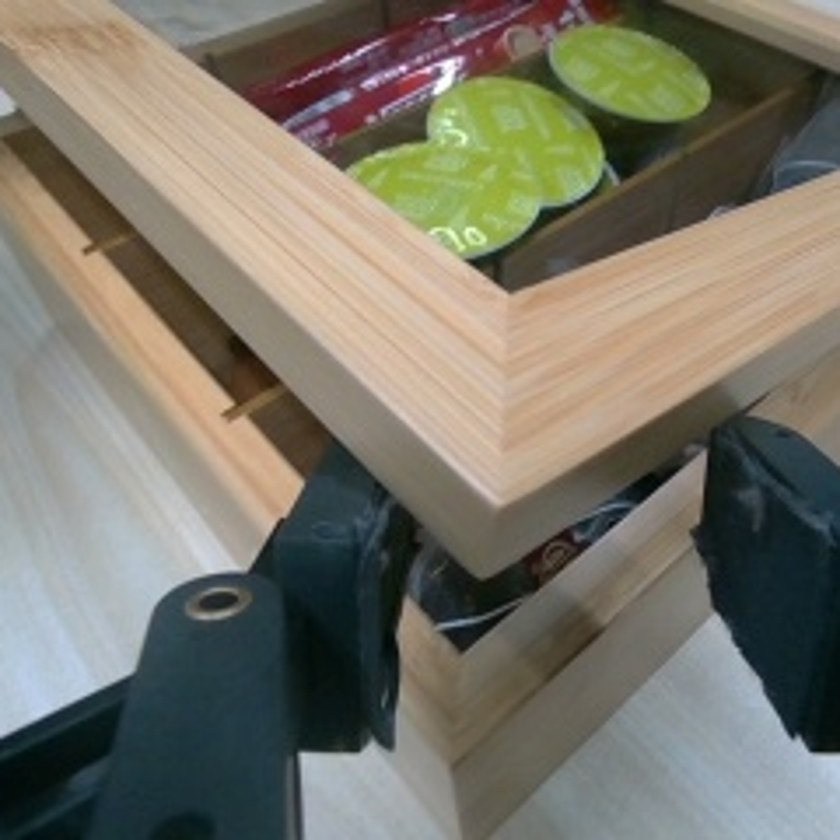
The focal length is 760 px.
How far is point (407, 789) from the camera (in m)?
0.175
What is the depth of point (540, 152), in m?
0.221
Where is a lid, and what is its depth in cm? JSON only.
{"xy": [621, 68], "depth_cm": 23.8}
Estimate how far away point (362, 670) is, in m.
0.073
